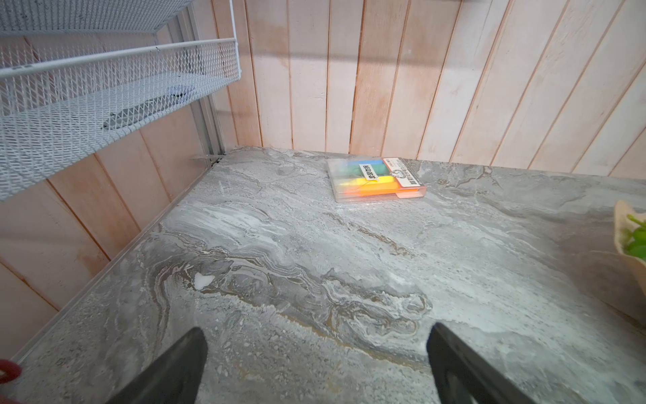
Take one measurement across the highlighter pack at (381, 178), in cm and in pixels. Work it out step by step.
True span ≈ 13.4 cm
Edges: (331, 180), (416, 177)
Span in pixels = sqrt((416 - 331)^2 + (180 - 177)^2) = 85 px
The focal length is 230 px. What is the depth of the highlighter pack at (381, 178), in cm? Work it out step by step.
Distance from the camera = focal length * true span / span in pixels = 230 * 13.4 / 85 = 36.3 cm
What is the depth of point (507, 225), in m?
0.296
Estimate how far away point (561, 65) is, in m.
0.345
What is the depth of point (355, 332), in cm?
19.4
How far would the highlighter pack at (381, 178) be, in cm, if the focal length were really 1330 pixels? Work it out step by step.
Distance from the camera = focal length * true span / span in pixels = 1330 * 13.4 / 85 = 209.7 cm
